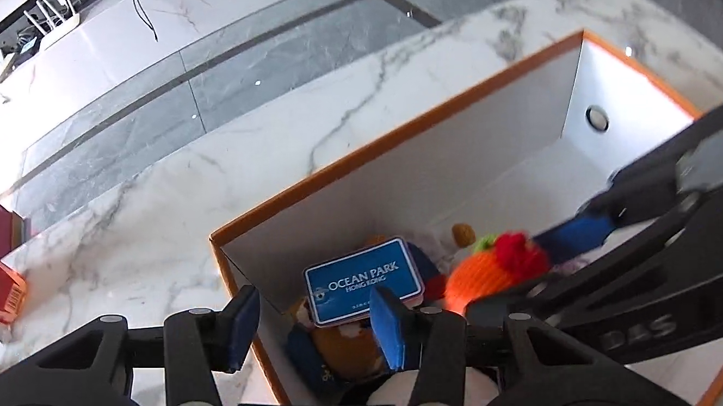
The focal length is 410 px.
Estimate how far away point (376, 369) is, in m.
0.213
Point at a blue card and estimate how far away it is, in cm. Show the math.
Location: (340, 284)
Edges: (309, 301), (413, 265)
Apparent size = √((413 − 309)² + (301 − 265)²) = 110 px
Physical size ≈ 5.9 cm
Depth = focal length × physical size ÷ apparent size = 410 × 5.9 ÷ 110 = 22.0 cm
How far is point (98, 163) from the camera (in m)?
1.178
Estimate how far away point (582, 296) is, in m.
0.102
